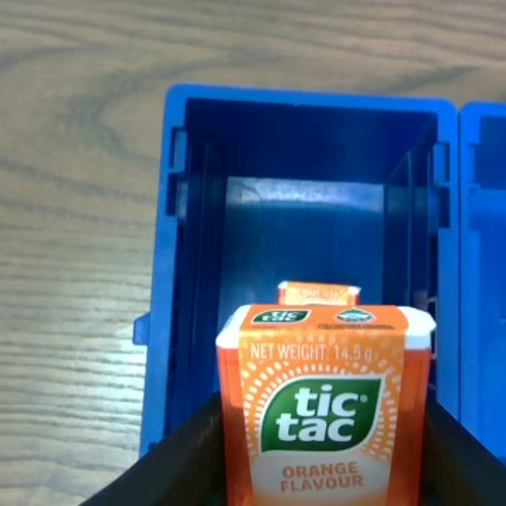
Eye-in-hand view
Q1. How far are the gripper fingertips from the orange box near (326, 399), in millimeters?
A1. Distance is 22 mm.

